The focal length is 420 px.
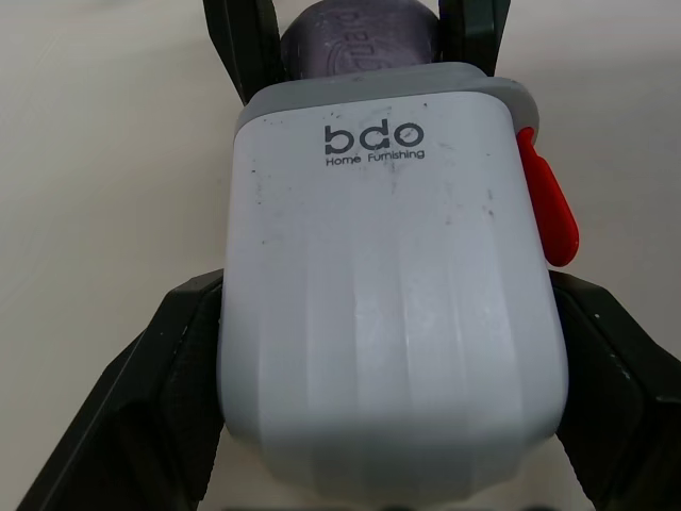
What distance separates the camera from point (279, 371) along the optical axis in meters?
0.06

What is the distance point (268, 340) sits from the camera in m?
0.07

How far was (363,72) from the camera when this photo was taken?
0.08m

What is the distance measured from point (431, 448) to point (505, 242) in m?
0.04

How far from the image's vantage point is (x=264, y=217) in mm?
74

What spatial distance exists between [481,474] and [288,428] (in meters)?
0.03

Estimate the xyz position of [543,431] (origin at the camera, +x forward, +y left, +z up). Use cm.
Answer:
(6.3, -3.1, -2.6)

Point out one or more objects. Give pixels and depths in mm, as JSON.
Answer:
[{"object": "soap case", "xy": [389, 309], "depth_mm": 67}]

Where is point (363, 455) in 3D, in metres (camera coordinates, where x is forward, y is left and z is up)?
(0.063, -0.003, -0.030)

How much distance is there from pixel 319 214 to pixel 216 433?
0.04 meters

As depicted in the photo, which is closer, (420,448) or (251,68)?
(420,448)

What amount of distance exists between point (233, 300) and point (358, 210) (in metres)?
0.03

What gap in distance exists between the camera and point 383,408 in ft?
0.20

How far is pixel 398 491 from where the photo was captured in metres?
0.07

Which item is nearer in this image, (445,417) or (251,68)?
(445,417)

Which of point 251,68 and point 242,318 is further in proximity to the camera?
point 251,68

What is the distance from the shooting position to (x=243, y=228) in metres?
0.07

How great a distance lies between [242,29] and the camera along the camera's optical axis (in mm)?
100
